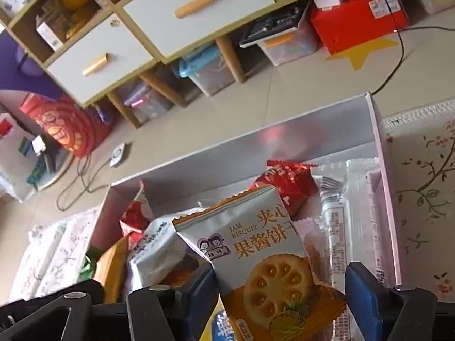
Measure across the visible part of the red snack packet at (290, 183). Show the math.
True size ≈ 3.5 cm
Edge pixels: (267, 168), (309, 195)
Apparent size = √((309 − 267)² + (195 − 168)²) = 50 px
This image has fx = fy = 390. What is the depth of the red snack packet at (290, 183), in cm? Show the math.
Distance = focal length × true size ÷ apparent size = 390 × 3.5 ÷ 50 = 27.3 cm
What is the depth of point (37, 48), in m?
1.004
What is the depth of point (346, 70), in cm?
88.7
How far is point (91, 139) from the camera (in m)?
1.361
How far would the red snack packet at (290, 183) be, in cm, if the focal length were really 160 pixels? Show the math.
Distance = focal length × true size ÷ apparent size = 160 × 3.5 ÷ 50 = 11.2 cm
